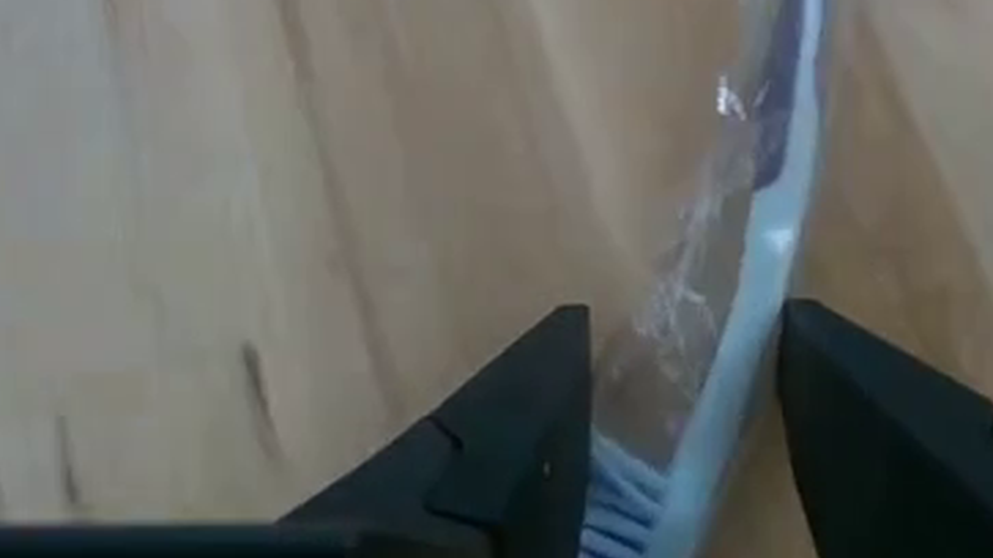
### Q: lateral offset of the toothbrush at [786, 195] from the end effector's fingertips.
1.2 centimeters to the right

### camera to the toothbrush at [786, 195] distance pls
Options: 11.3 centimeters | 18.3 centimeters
11.3 centimeters

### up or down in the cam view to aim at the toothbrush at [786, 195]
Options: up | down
up

